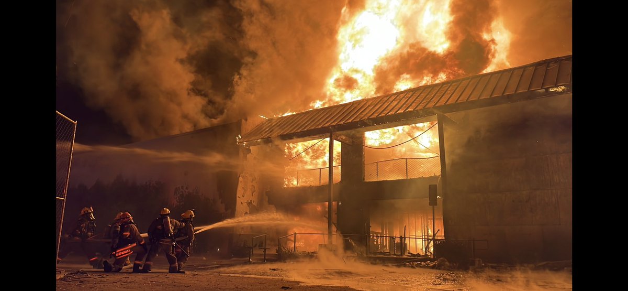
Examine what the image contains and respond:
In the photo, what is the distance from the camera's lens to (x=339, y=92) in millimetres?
21031

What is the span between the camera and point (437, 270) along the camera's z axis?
11.4m

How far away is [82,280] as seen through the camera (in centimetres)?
809

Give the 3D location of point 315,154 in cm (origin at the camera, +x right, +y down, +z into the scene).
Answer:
(8, 52, 2188)

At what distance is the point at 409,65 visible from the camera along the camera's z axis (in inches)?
776

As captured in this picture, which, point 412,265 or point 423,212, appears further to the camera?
point 423,212

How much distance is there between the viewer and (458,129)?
15.4 metres

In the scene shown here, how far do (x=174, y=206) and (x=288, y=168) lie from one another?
646cm

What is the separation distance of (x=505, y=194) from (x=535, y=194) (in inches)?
38.1

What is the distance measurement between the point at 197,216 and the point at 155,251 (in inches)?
354

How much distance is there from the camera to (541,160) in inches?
524

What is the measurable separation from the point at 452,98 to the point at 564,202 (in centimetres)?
506

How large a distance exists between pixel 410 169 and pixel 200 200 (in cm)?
1080

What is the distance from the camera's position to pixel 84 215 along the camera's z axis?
11.1 metres

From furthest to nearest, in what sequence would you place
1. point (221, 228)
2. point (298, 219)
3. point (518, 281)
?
point (298, 219) > point (221, 228) > point (518, 281)

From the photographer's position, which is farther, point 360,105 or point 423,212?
point 423,212

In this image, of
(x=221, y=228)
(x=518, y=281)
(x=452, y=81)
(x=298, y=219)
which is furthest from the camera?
(x=298, y=219)

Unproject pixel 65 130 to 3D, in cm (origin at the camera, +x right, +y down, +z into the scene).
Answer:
(-1130, -69, 1717)

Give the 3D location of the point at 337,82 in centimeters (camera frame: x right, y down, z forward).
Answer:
(131, -353, 2120)

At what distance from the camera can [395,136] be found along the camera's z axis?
20078 millimetres

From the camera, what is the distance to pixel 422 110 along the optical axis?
1398cm

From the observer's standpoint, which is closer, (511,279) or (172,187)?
(511,279)

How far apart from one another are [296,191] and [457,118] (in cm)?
919
